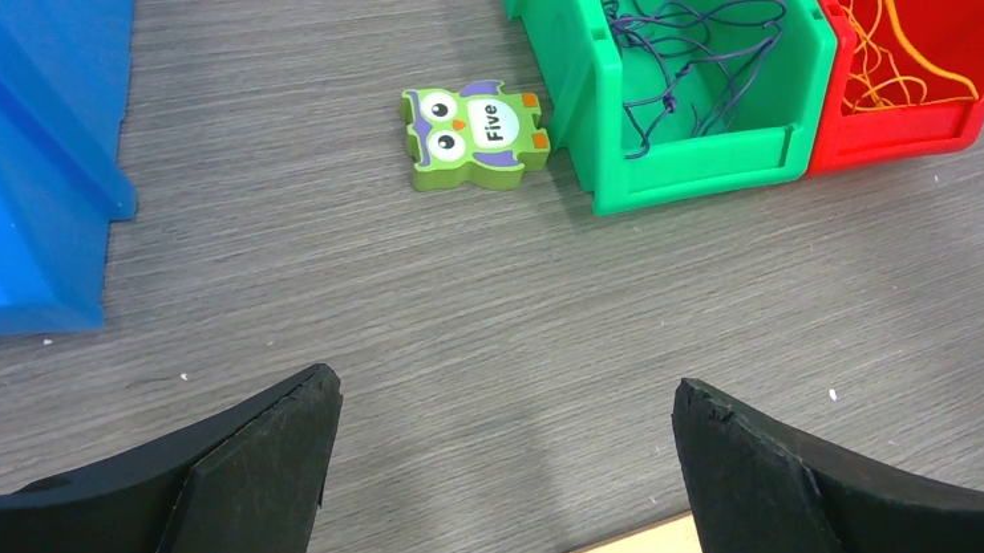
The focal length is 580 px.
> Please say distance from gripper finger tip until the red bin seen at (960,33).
About 34.8 cm straight-line.
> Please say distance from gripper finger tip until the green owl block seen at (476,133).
About 17.3 cm straight-line.
